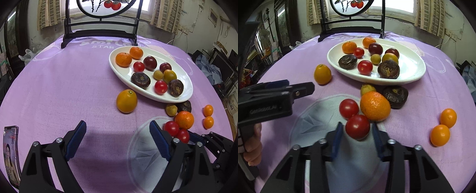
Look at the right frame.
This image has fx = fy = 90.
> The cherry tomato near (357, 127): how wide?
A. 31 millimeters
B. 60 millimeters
A
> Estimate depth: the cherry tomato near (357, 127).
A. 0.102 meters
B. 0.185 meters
A
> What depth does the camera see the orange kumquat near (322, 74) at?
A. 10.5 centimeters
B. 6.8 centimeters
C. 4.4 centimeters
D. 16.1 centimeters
D
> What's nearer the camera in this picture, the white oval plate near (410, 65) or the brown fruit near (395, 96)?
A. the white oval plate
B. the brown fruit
B
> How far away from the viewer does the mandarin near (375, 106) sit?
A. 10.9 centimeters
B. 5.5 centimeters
A
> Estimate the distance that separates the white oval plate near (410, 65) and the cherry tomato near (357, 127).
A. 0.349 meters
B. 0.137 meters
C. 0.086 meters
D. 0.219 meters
D
